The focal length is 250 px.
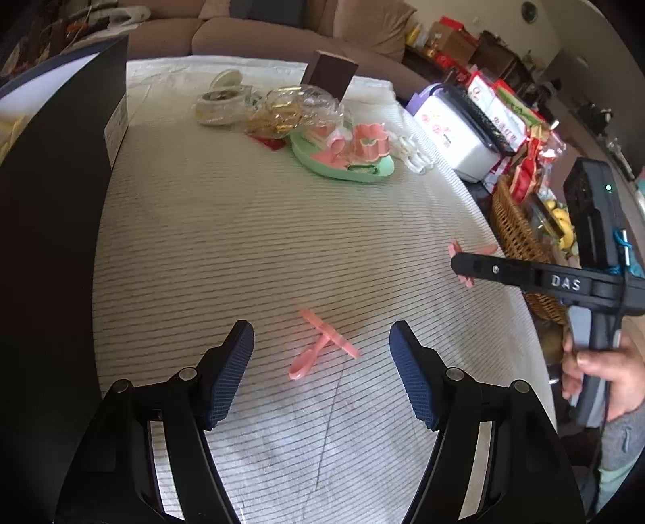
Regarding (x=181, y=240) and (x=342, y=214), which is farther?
(x=342, y=214)

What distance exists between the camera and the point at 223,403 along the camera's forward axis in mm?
72

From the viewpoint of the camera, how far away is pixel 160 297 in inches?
5.44

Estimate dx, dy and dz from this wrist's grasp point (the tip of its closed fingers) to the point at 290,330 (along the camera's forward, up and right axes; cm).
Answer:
(3.2, -1.2, -2.0)

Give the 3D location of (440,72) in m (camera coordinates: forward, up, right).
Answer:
(1.041, 1.120, 0.713)

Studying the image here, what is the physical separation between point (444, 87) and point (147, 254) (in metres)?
0.562

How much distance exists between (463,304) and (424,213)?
124 mm

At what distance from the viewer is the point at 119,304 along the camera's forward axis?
12.3cm

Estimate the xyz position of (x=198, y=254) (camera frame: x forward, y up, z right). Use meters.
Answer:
(0.163, 0.004, -0.088)

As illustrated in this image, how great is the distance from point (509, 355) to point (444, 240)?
0.574 feet

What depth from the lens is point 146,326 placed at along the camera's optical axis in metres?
0.126

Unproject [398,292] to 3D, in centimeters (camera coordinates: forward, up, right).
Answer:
(21.2, -2.9, 6.9)

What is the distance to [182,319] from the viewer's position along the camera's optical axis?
0.138 m

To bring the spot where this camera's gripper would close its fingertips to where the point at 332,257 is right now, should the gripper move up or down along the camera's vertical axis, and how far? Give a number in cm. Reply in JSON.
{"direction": "up", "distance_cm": 3.7}

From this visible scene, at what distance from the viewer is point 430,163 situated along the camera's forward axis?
15.01 inches

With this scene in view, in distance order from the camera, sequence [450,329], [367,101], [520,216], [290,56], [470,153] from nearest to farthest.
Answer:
1. [450,329]
2. [520,216]
3. [470,153]
4. [367,101]
5. [290,56]

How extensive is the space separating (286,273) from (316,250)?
3.5 cm

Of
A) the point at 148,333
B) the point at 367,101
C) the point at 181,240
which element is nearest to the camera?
the point at 148,333

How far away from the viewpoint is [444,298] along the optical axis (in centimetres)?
23.1

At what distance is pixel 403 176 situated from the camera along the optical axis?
1.054 ft

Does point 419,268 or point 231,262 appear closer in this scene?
point 231,262

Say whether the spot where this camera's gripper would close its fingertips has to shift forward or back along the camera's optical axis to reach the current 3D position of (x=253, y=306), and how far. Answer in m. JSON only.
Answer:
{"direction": "forward", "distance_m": 0.030}

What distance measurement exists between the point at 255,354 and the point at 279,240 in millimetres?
90

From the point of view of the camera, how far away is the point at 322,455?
0.124 m

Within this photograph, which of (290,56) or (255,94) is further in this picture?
(290,56)

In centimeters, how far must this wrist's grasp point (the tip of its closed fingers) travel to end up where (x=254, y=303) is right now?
5.4

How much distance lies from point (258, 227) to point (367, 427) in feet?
0.567
